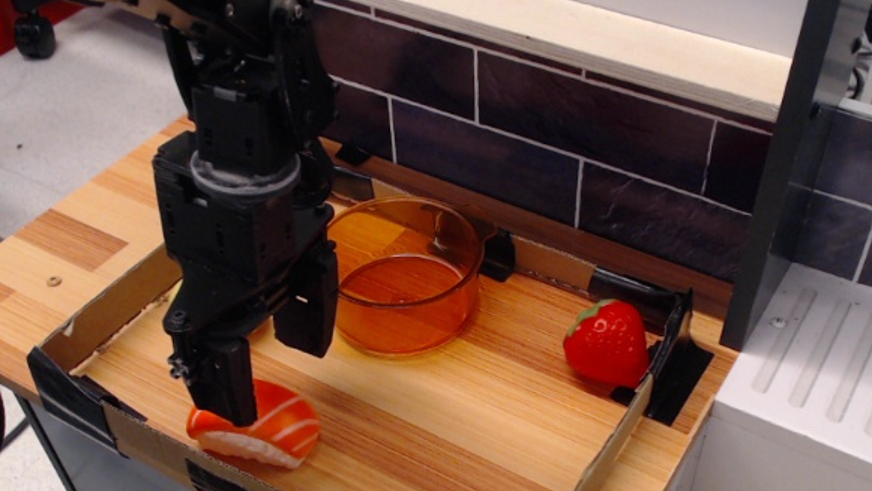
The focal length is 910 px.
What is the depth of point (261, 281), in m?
0.36
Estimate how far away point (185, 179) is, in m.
0.34
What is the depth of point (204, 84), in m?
0.32
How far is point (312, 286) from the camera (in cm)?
40.5
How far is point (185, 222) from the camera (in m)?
0.36
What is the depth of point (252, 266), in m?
0.36
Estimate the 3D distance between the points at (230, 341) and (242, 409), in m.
0.04
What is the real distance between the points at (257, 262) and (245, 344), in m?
0.03
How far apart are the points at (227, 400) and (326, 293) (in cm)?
7.0
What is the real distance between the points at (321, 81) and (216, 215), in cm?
6.4
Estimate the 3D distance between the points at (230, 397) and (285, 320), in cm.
6.8
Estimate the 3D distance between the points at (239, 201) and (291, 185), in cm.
2.0
